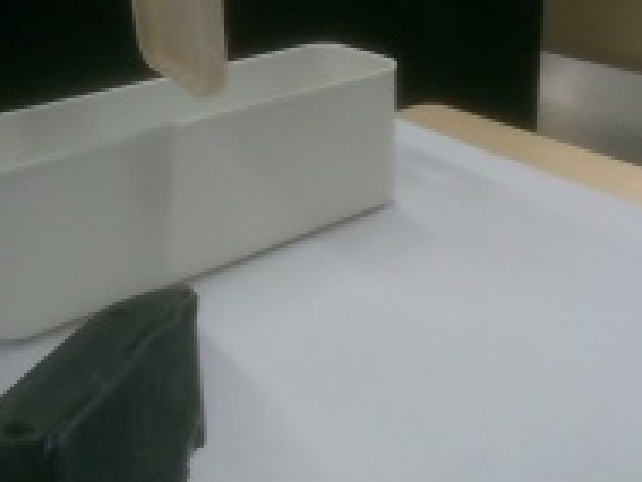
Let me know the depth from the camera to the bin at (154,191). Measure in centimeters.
40.3 centimeters

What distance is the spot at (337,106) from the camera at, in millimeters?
442 millimeters

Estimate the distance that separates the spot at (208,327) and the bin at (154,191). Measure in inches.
3.0 inches

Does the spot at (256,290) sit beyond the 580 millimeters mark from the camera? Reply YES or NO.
NO

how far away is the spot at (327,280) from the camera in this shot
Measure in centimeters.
42.5 centimeters

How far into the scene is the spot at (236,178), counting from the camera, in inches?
16.8 inches

